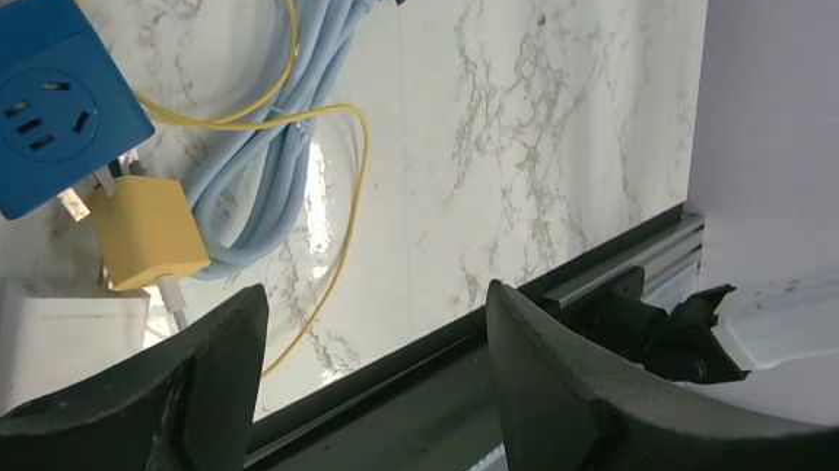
Operator: With y measured upward from the image's bottom edge, is the y of the blue cube socket less than the y of the yellow plug?
Robot: No.
Operator: If the image were displayed upside down on a monitor, which of the blue cube socket or the yellow plug would a viewer see further up the screen?
Robot: The yellow plug.
Operator: If you were moving the white cube at pixel <59, 336> instead, would you move it right or left, as the camera sees it, to put it dead centre?
Robot: Right.
Operator: If the yellow plug were slid sideways to the nearer side edge of the photo, which edge would it reach, left or right?
Robot: Left.
Operator: Would a gripper entering from the right border of the photo reach the blue cube socket sooner than one entering from the left border?
Robot: No.
Operator: If only the right half of the picture were kept, would the yellow plug be cropped out?
Robot: Yes.
